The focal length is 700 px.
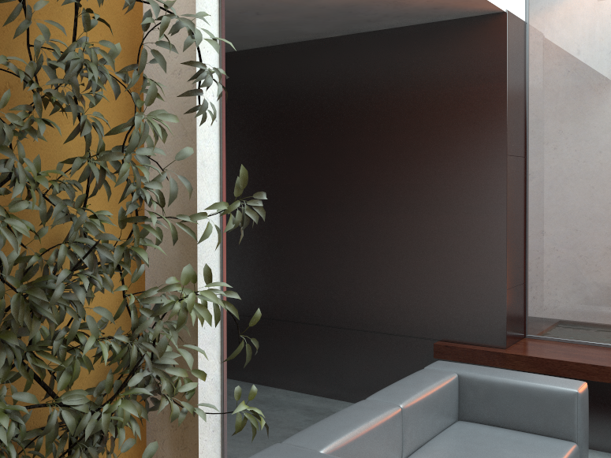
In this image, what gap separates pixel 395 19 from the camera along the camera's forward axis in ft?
16.8

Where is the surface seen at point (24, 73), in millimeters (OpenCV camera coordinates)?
(-735, -407, 1812)

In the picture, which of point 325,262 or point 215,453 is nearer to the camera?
point 215,453

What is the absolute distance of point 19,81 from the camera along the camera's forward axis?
2.04 m

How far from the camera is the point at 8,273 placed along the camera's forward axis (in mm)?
1792

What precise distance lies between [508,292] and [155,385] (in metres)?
3.58

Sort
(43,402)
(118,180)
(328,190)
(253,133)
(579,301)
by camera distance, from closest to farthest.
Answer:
(118,180), (43,402), (579,301), (328,190), (253,133)

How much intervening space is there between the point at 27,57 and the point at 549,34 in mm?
4222

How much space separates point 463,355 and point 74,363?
3.63 m

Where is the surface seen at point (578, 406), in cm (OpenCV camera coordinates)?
(147, 96, 383)

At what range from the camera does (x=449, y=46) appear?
5.14 metres

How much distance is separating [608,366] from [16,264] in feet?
12.6

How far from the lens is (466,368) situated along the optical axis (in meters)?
4.23

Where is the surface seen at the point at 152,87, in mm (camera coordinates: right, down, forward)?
(-435, -404, 1972)

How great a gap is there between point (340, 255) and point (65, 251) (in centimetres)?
401

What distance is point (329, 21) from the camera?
517 cm

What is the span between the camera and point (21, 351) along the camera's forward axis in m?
1.86

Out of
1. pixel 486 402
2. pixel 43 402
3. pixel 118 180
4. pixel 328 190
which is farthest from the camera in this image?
pixel 328 190

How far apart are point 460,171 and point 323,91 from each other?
137 centimetres

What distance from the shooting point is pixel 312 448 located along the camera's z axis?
2.98 meters

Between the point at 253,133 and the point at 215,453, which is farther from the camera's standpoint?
the point at 253,133

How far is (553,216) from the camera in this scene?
5.26 m

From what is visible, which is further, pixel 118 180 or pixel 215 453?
pixel 215 453
